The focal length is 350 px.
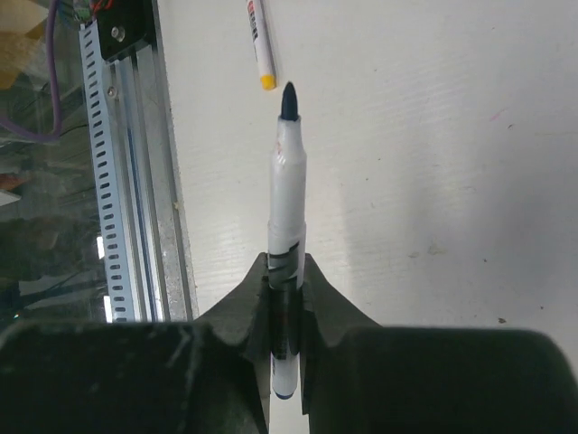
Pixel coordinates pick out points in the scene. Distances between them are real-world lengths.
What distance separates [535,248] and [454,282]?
4.6 cm

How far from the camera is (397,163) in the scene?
0.225 m

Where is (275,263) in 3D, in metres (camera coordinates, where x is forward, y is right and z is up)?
(0.104, -0.004, -0.013)

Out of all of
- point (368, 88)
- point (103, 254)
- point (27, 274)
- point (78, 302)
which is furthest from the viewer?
point (27, 274)

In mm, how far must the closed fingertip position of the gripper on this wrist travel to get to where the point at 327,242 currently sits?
104

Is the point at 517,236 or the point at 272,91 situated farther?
the point at 272,91

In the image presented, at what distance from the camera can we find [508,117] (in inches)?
7.69

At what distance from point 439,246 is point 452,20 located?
13.5 centimetres

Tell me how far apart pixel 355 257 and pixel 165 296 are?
0.193m

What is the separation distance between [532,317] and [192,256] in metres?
0.250

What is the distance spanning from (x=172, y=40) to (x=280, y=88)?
0.420 ft

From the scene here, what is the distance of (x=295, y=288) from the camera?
0.107 m

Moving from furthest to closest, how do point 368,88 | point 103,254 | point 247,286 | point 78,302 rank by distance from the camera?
1. point 78,302
2. point 103,254
3. point 368,88
4. point 247,286

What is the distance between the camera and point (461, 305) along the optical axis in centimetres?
21.0

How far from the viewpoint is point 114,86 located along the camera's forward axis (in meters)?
0.356

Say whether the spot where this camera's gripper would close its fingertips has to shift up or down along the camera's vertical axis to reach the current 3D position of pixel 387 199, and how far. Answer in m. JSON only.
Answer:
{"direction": "up", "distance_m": 0.031}

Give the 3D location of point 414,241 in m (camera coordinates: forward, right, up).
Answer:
(0.221, 0.079, -0.014)

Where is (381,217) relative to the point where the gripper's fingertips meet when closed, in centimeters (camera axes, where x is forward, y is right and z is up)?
(8.2, 6.1, 1.9)

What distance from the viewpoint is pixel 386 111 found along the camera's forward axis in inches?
8.94

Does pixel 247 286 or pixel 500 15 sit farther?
pixel 500 15

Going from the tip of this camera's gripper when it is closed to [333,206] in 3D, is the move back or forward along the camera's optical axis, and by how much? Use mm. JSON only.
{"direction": "forward", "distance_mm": 97}

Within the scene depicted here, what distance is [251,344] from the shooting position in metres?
0.062

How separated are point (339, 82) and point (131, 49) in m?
0.221

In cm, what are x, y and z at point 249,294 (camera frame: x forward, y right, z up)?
(9.8, -1.1, -2.1)

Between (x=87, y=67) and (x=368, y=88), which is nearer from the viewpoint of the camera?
(x=368, y=88)

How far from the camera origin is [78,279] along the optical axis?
0.400m

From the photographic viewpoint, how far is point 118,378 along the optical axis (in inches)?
1.23
